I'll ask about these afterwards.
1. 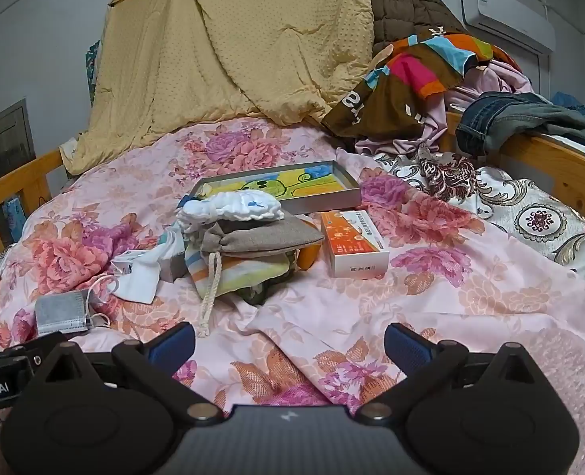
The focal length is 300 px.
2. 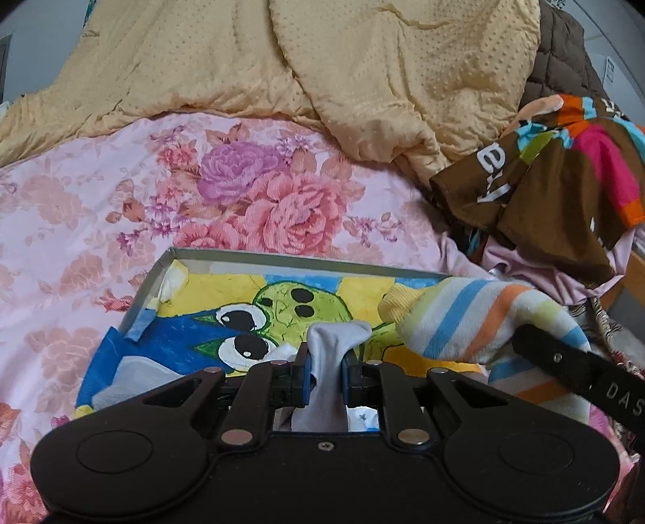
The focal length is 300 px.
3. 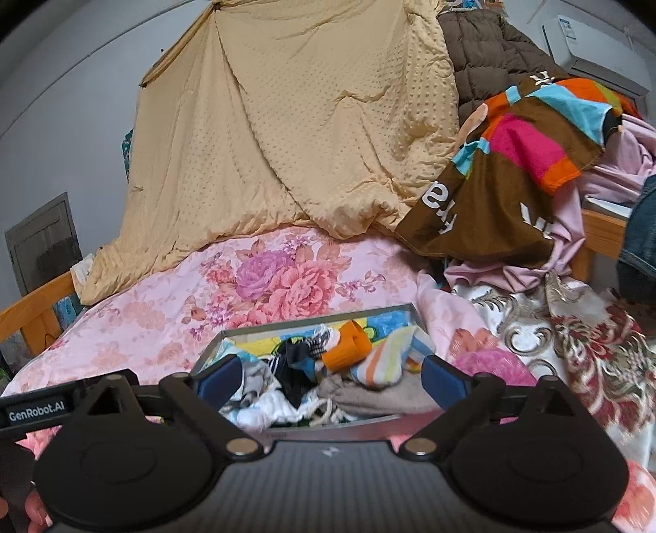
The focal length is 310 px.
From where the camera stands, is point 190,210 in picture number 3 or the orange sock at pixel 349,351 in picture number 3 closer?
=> The orange sock at pixel 349,351 in picture number 3.
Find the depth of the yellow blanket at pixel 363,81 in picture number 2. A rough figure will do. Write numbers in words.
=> Twenty-one inches.
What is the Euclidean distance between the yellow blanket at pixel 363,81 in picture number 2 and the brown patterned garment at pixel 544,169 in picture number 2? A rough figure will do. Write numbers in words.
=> Sixteen inches.
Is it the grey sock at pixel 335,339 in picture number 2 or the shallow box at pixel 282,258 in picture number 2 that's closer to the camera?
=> The grey sock.
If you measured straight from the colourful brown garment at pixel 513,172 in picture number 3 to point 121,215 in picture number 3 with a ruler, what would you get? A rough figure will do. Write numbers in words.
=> Fifty-nine inches.
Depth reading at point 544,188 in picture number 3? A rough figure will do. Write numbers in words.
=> Fourteen inches.
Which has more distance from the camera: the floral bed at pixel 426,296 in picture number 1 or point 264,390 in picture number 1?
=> The floral bed at pixel 426,296 in picture number 1.
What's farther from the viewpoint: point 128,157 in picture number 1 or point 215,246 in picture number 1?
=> Point 128,157 in picture number 1.
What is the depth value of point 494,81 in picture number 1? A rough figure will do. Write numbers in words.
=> Twenty-four inches.
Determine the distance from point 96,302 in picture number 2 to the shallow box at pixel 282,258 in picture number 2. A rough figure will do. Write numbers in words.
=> Eight inches.
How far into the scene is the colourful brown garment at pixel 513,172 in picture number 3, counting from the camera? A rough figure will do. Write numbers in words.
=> Sixteen inches.
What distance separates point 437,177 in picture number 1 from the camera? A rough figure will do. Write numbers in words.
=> Nineteen inches.
